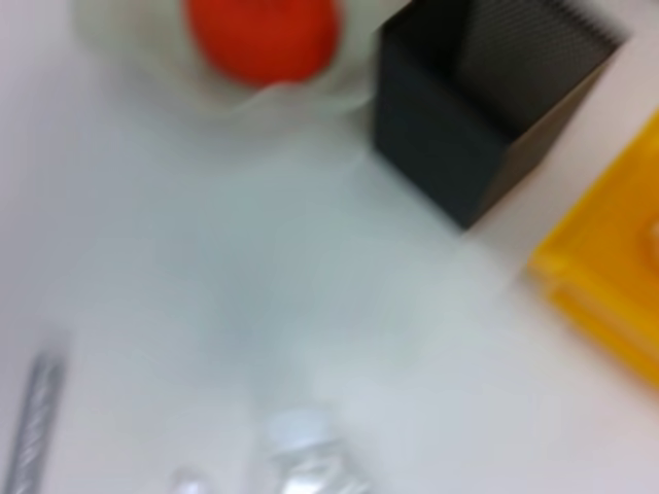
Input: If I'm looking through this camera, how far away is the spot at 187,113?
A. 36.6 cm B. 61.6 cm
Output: A.
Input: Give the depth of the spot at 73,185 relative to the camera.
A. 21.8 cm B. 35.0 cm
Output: B.
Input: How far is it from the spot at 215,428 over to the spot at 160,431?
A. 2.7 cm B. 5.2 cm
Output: A.
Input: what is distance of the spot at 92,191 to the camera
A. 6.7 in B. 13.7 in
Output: B.
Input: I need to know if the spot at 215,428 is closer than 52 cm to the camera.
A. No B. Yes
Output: B.
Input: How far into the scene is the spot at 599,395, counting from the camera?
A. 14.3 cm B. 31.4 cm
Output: B.
